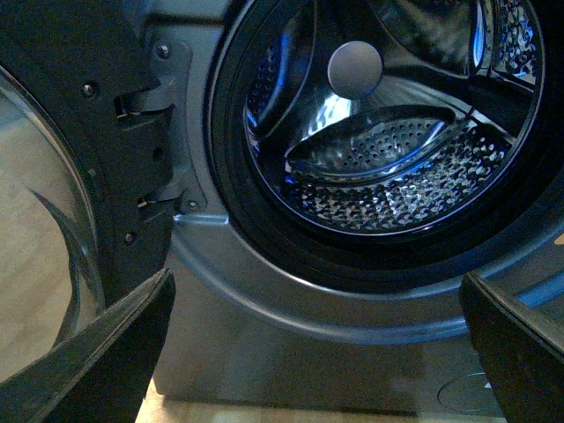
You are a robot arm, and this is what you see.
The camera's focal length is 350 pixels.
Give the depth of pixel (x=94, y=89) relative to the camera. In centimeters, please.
23.1cm
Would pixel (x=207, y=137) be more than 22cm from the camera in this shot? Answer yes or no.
yes
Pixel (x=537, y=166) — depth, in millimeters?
375mm
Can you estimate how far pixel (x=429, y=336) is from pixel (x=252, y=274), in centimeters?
24.3cm
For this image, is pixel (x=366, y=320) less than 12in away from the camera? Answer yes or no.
no
